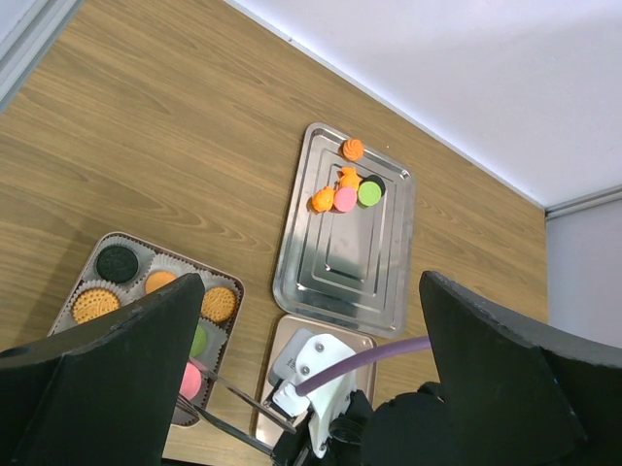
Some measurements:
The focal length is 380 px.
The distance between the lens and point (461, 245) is 812 mm.
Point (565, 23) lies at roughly 600 mm from the camera.
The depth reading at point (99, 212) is 483 mm.
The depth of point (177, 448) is 457 mm.
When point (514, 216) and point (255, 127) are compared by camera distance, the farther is point (514, 216).
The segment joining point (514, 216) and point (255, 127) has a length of 687 mm.
